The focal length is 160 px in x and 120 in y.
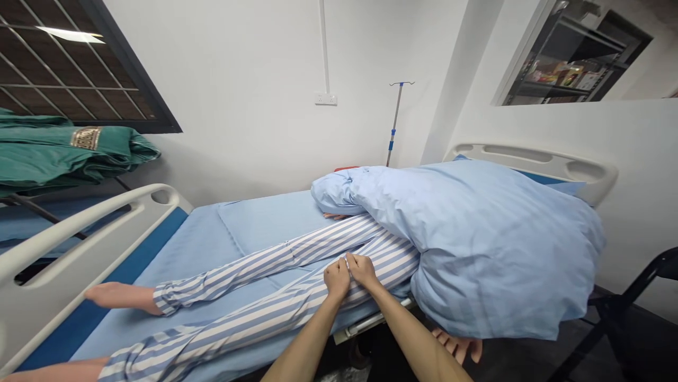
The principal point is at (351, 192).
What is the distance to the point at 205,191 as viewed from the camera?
1439 millimetres

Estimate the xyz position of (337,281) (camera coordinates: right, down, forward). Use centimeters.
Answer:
(-3.4, 28.7, 40.0)

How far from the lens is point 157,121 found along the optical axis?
1.003 metres

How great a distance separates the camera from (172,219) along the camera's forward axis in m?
0.774

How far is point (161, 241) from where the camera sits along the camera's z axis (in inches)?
26.99

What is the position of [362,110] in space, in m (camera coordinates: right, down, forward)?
(0.085, -0.873, 1.352)

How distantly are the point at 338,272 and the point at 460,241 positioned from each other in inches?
11.97

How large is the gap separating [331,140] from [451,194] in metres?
1.235

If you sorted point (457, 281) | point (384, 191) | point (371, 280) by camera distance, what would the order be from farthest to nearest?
point (384, 191), point (371, 280), point (457, 281)

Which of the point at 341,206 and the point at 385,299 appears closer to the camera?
the point at 385,299

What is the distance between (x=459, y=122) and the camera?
1.416m

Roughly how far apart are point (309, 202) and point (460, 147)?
1459mm

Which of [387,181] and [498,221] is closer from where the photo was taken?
[498,221]

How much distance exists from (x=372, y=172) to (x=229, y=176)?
1.454 metres

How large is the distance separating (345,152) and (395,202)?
3.699 feet

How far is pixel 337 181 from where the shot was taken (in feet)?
2.536

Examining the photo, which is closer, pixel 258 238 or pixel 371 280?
pixel 371 280

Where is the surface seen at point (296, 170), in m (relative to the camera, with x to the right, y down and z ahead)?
(-0.519, -0.260, 1.549)

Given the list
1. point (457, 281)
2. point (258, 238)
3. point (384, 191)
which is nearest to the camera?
point (457, 281)

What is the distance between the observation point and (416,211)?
17.68 inches

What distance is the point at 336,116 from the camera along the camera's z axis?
1321 millimetres

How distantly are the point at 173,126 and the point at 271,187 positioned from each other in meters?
0.800

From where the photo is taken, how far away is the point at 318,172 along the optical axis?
5.163 feet
